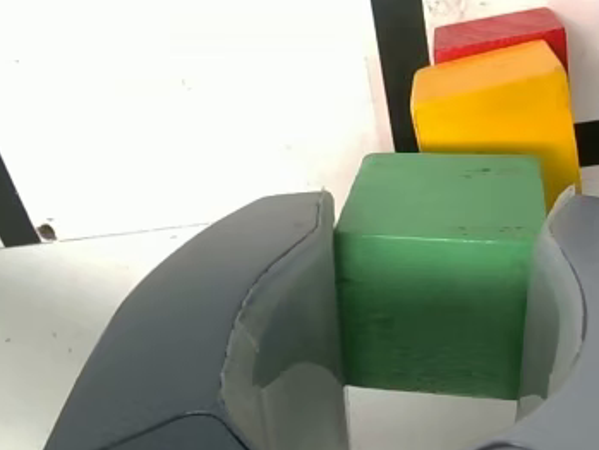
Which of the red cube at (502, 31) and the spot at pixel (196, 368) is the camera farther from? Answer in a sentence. Looking at the red cube at (502, 31) and the spot at pixel (196, 368), the one further back is the red cube at (502, 31).
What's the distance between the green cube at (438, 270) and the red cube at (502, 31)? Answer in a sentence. Taking depth into account, the green cube at (438, 270) and the red cube at (502, 31) are 12.2cm apart.
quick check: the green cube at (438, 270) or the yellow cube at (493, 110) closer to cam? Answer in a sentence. Comparing the green cube at (438, 270) with the yellow cube at (493, 110), the nearer to the camera is the green cube.
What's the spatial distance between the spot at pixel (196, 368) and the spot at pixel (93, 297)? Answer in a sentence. The Euclidean distance from the spot at pixel (196, 368) to the spot at pixel (93, 297) measures 26.0cm.
